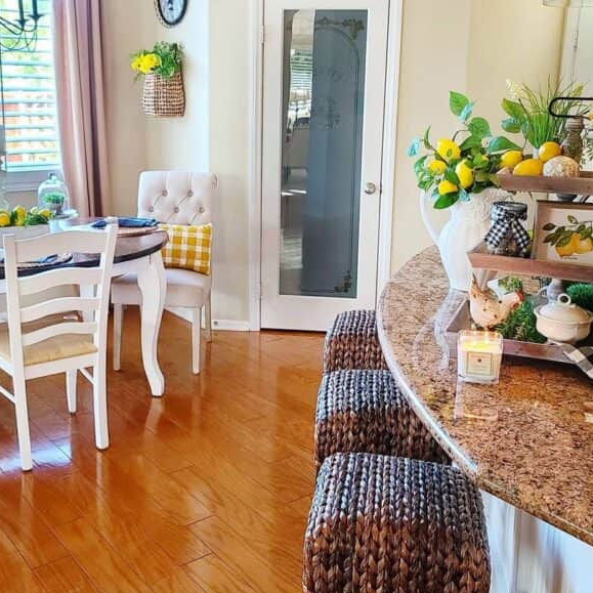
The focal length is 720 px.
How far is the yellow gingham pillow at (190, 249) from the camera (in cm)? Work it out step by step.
Endpoints: (206, 223), (206, 275)
Actual size ~ 29.7 cm
Apparent size = 275 - 223 = 52 px
Distance from the camera = focal length * actual size / apparent size = 720 * 29.7 / 52 = 411.2 cm
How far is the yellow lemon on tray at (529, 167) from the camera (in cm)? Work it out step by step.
Endpoints: (513, 169), (542, 171)
Actual size ~ 6.4 cm
Apparent size = sqrt((542 - 513)**2 + (171 - 169)**2) = 29 px
Distance from the camera = focal length * actual size / apparent size = 720 * 6.4 / 29 = 158.9 cm
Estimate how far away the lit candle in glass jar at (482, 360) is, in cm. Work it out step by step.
Endpoints: (480, 330), (480, 384)
Actual size ~ 10.5 cm
Apparent size = 384 - 330 = 54 px
Distance from the camera = focal length * actual size / apparent size = 720 * 10.5 / 54 = 140.0 cm
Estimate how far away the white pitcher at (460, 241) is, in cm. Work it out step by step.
Endpoints: (467, 197), (466, 291)
Actual size ~ 26.3 cm
Apparent size = sqrt((467 - 466)**2 + (291 - 197)**2) = 94 px
Distance from the camera = focal length * actual size / apparent size = 720 * 26.3 / 94 = 201.4 cm
